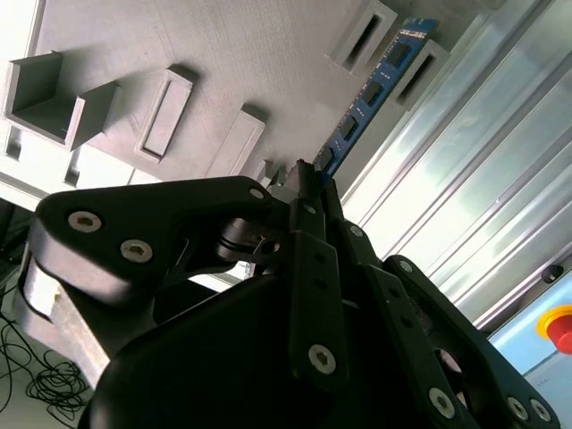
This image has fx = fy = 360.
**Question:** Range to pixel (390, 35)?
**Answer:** Somewhere near 0.20 metres.

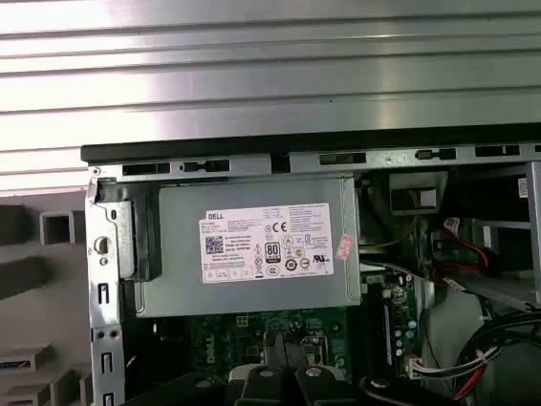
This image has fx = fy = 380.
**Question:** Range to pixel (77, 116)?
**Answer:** Somewhere near 0.37 metres.

